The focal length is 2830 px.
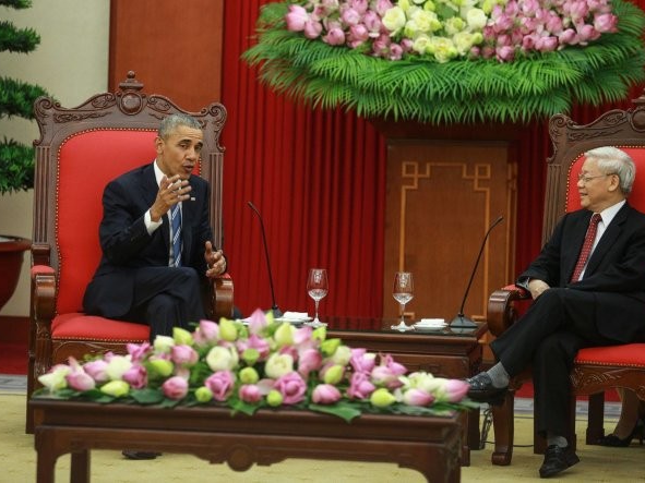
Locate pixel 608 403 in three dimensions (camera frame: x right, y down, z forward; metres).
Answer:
(1.21, 0.69, 11.94)

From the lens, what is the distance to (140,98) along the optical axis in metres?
10.5

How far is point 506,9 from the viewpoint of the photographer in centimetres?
1143

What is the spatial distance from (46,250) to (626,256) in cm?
207

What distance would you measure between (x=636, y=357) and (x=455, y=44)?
278cm

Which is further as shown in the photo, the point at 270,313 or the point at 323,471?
the point at 323,471

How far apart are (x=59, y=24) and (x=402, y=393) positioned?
27.9 feet

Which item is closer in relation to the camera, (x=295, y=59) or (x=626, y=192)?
(x=626, y=192)

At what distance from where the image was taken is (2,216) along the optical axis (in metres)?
14.6

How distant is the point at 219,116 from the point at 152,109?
25 cm

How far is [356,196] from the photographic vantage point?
13968 millimetres

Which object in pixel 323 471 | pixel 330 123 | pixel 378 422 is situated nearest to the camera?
pixel 378 422

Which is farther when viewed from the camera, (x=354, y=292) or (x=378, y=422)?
(x=354, y=292)

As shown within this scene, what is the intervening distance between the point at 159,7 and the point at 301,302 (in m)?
1.62

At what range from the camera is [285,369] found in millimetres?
6063

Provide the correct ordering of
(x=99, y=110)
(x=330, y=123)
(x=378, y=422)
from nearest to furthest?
1. (x=378, y=422)
2. (x=99, y=110)
3. (x=330, y=123)

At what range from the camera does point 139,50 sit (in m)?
13.9

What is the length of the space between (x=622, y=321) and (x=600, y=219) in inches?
26.8

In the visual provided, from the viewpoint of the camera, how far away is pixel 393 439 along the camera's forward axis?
605 cm

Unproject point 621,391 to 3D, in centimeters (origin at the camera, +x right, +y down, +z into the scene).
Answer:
(109, 55, 1027)

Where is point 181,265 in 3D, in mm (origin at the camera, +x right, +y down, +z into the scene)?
(-497, 85, 9987)

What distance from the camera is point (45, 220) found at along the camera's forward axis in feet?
33.6

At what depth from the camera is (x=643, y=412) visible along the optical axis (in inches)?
402
